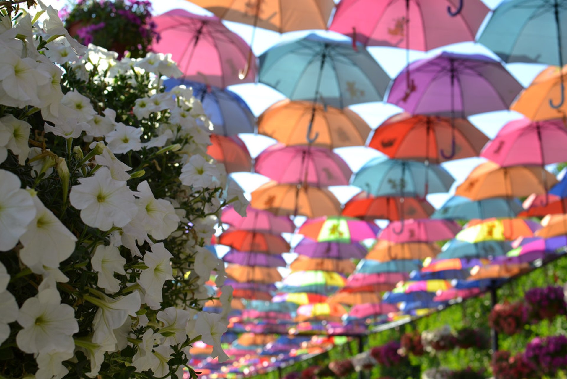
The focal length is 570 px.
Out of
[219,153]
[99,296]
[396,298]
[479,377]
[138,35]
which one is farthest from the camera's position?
[396,298]

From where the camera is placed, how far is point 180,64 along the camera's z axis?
5797mm

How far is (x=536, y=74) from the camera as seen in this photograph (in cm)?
678

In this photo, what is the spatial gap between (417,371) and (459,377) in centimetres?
782

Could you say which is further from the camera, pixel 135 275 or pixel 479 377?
pixel 479 377

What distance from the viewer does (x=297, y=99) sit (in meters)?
6.43

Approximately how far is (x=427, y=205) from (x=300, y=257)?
4.59m

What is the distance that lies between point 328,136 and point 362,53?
133cm

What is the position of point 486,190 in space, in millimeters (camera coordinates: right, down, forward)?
(2999, 13, 8383)

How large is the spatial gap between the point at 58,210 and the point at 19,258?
178 millimetres

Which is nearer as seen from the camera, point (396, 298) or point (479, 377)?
point (479, 377)

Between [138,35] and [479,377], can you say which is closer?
[138,35]

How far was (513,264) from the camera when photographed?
11742mm

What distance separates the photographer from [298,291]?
1430cm

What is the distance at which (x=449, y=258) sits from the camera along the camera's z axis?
11.4 meters

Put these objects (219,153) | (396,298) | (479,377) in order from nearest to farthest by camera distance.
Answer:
(219,153), (479,377), (396,298)

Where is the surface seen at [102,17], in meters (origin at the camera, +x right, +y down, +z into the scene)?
(-1.00, -0.95, 3.15)

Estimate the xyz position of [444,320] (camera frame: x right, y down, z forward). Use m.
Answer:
(4.62, 3.75, 16.33)

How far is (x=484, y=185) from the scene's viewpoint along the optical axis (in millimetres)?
8398

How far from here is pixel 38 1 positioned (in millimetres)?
1168

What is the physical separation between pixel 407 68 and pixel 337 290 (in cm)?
1058

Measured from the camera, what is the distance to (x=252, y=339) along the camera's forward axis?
2295 cm

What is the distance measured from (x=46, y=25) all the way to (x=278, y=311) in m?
16.6
